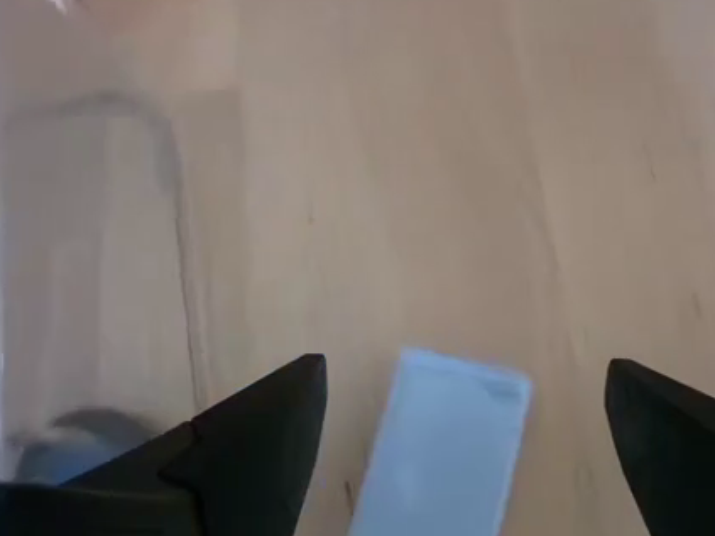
estimated depth of the point at (95,166) = 18.7 cm
estimated depth of the small white block at (442,457) = 12.9 cm
estimated depth of the point at (257,308) = 16.3 cm
estimated depth of the point at (122,65) = 19.6 cm
estimated depth of the point at (371,328) = 15.6 cm
estimated depth of the point at (594,154) = 15.9 cm
the point at (685,305) distance to camera = 14.2 cm
the point at (560,58) camera depth = 17.0 cm
